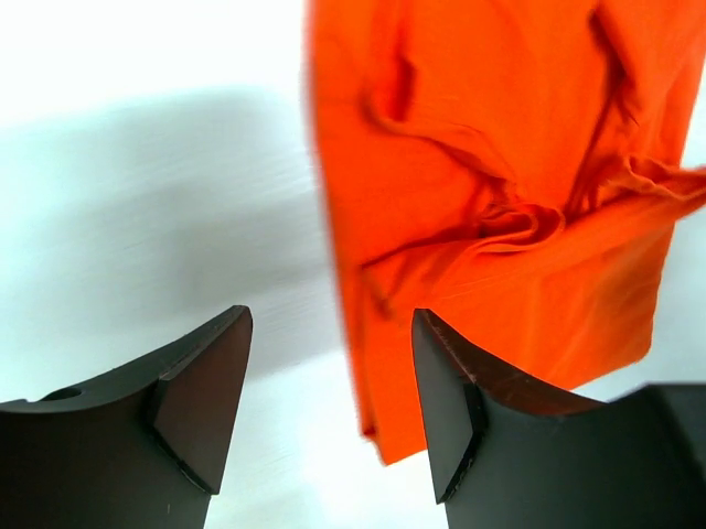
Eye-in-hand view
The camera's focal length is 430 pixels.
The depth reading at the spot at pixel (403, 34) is 18.2 centimetres.
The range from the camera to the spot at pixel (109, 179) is 18.4 centimetres.
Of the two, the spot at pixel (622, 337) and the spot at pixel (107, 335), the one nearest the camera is the spot at pixel (107, 335).
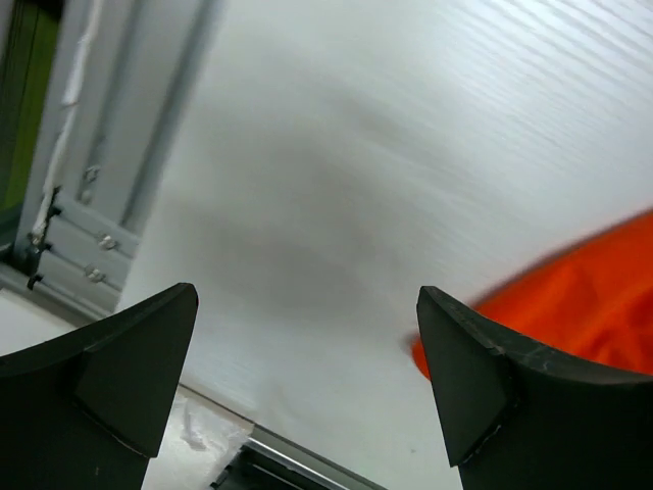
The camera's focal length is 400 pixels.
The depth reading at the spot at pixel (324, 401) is 25.6 centimetres.
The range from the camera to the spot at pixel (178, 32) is 18.5 centimetres.
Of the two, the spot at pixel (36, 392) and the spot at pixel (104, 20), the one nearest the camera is the spot at pixel (36, 392).
